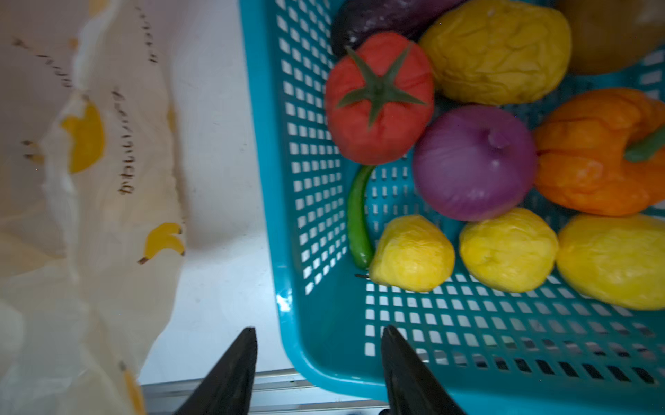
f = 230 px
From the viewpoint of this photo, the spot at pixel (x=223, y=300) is 28 centimeters away.
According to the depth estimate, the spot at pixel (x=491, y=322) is 15 centimeters from the camera.
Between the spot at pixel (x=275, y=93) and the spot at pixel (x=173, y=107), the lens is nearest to the spot at pixel (x=275, y=93).
